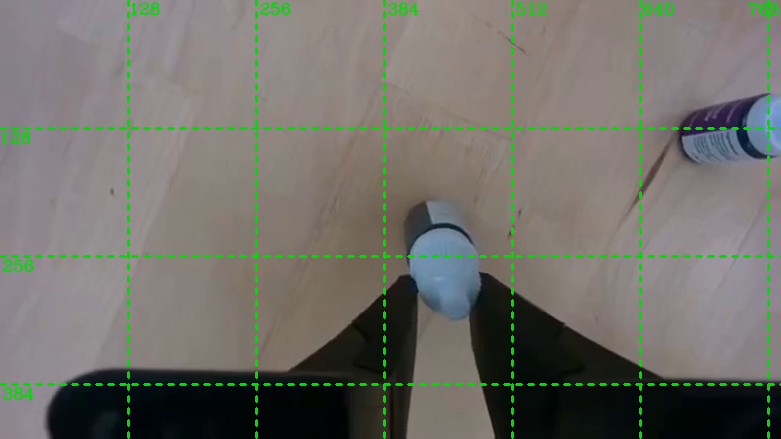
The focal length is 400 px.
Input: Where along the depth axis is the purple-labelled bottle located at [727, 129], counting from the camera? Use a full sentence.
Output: The z-distance from the camera to the purple-labelled bottle located at [727, 129] is 11.8 cm.
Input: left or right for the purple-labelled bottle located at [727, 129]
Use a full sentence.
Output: Relative to the gripper, the purple-labelled bottle located at [727, 129] is on the right.
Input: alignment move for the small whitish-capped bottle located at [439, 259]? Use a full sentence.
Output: The end effector points straight at the small whitish-capped bottle located at [439, 259] after shifting 0.0 cm right and 1.7 cm up.
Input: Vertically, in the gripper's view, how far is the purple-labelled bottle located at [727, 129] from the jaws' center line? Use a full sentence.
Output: To line the gripper up with the purple-labelled bottle located at [727, 129] in its own frame, it must move 4.2 cm up.
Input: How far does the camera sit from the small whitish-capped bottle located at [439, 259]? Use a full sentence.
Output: The photo places the small whitish-capped bottle located at [439, 259] at a depth of 9.0 cm.
